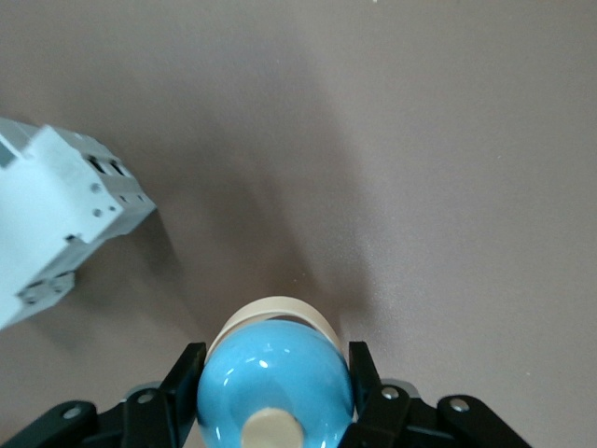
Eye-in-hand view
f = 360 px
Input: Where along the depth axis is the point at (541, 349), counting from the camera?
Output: 18.5 cm.
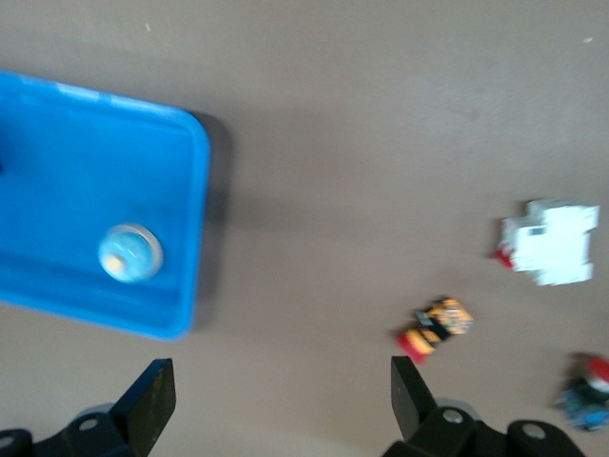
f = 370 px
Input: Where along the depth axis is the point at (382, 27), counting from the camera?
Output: 33.6 cm.
